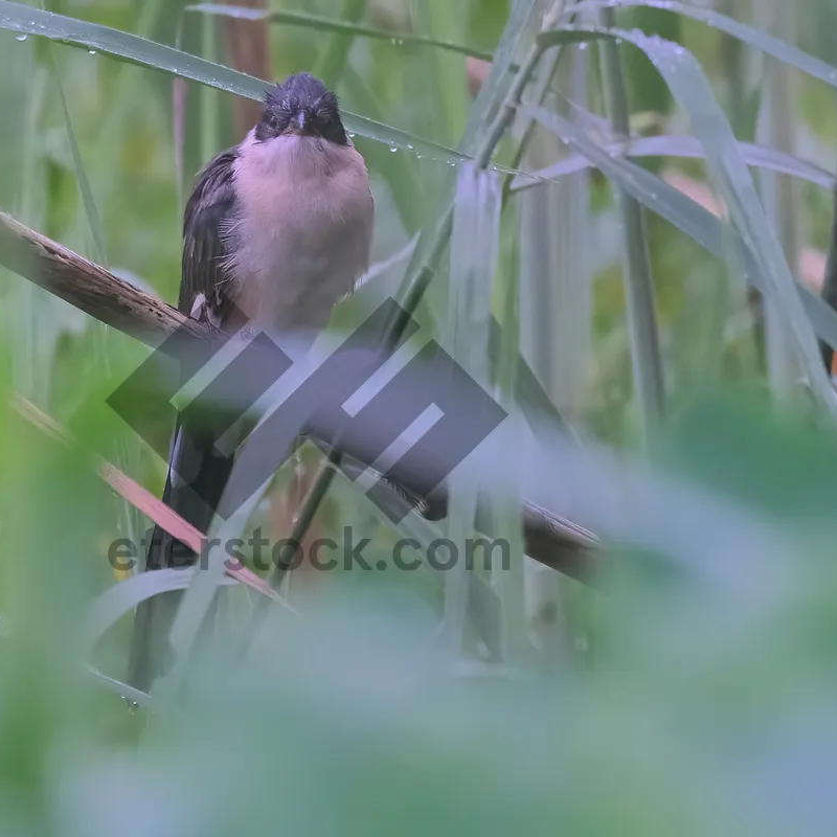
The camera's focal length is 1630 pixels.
What's the grasp width for the plant stem at (635, 253)?
0.012 metres.
What's the grasp width for the narrow grass blade at (470, 356)?
[A] 0.073 metres [B] 0.153 metres [C] 0.035 metres [D] 0.017 metres
D
